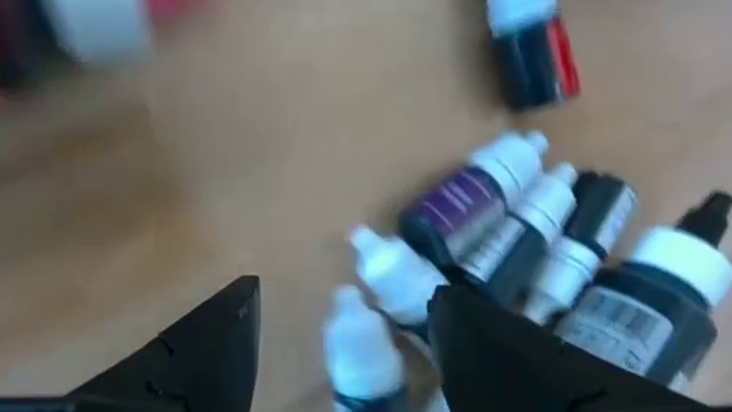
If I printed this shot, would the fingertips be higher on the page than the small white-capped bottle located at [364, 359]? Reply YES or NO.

YES

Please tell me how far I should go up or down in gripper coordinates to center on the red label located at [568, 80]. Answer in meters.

up by 0.044m

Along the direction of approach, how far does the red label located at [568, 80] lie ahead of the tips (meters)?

approx. 0.042m

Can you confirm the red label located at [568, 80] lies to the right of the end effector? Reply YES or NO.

YES

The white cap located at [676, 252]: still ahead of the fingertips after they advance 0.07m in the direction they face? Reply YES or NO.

NO

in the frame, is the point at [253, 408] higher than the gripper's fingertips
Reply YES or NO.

NO

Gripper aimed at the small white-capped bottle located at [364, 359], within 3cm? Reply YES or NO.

YES

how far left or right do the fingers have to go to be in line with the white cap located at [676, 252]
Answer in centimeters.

right by 9.7cm

